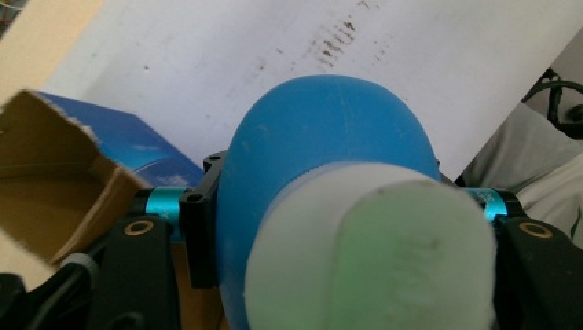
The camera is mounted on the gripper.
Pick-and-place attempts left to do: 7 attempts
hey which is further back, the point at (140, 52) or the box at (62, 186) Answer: The point at (140, 52)
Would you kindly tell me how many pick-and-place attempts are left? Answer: There are 7 attempts left to do.
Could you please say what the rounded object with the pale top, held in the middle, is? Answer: A bottle.
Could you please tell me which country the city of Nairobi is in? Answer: Nairobi is in Kenya.
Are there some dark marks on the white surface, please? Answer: Yes, there are.
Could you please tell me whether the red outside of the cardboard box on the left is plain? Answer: The box's outside is blue, not red.
